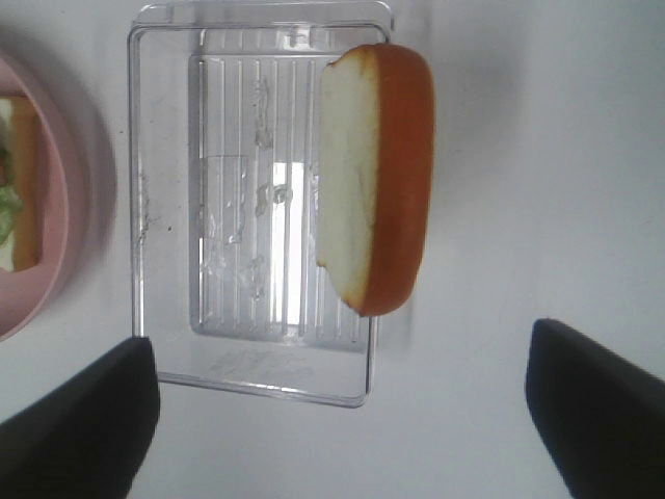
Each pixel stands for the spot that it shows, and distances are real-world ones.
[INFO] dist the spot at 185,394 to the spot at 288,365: 0.076 m
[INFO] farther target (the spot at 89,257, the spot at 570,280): the spot at 89,257
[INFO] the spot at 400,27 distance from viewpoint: 0.286 m
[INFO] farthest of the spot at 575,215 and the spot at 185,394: the spot at 185,394
